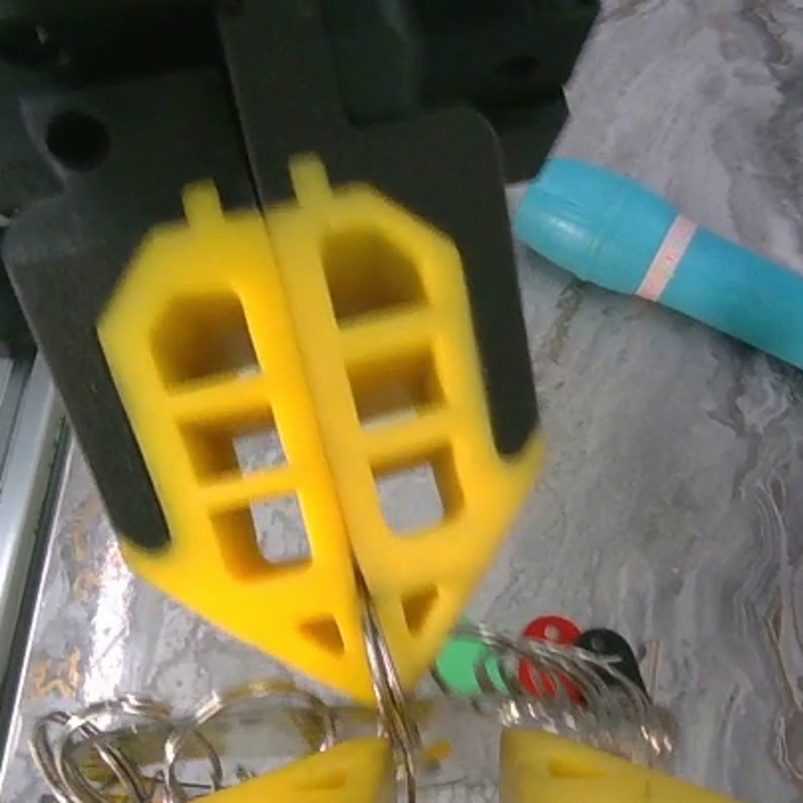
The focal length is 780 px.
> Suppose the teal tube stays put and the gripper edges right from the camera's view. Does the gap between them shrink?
yes
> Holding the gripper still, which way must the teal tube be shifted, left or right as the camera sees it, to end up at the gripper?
left
